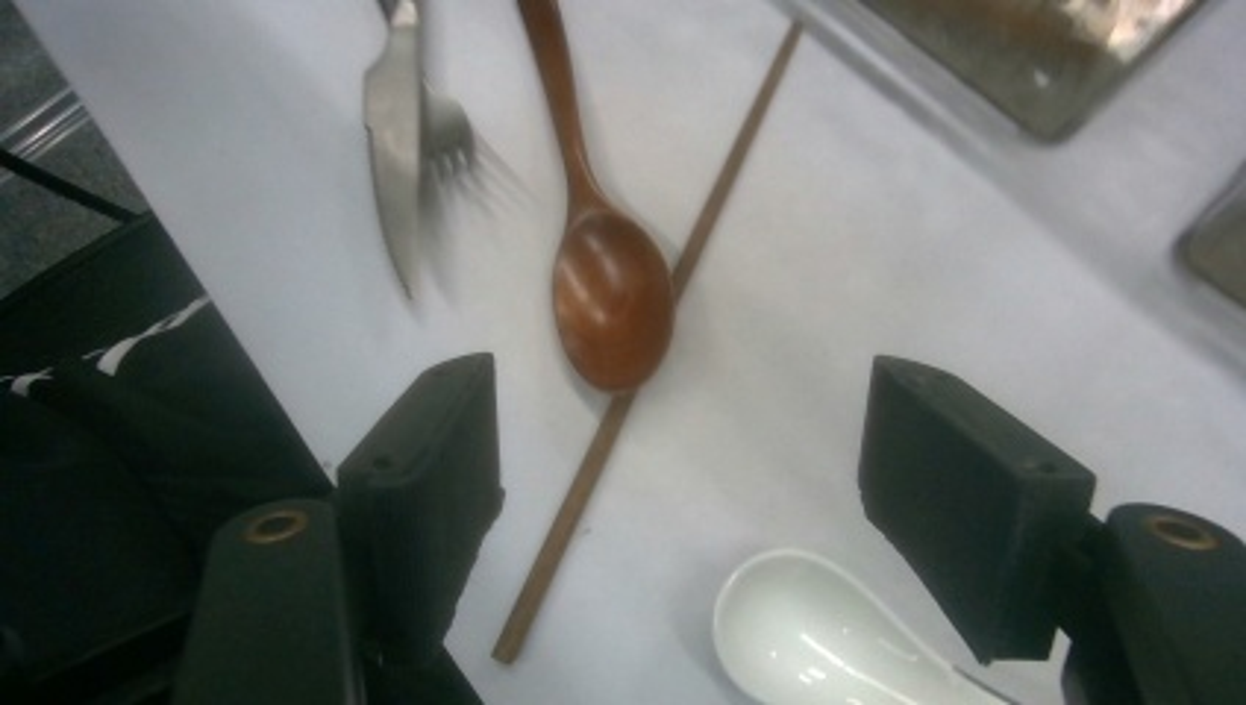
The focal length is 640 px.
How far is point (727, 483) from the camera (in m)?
0.20
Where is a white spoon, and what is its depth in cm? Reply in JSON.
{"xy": [812, 644], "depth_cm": 18.8}
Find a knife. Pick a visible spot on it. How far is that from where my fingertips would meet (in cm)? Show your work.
Where the fingertips would meet: at (672, 401), depth ≈ 11.2 cm
Knife: at (392, 80), depth ≈ 23.8 cm
Forward = object depth - fingertip depth = 23.8 - 11.2 = 12.6 cm
Right of the fingertips ≈ -9.5 cm
Down from the fingertips ≈ -11.1 cm
Distance = √(forward² + right² + down²) = √(12.6² + (-9.5)² + (-11.1)²) = 19.3 cm
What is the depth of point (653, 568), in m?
0.20
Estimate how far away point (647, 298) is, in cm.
20.2
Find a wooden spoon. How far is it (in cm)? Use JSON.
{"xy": [612, 274], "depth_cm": 20.6}
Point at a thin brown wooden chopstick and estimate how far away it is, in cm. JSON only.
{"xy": [506, 647], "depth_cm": 19.5}
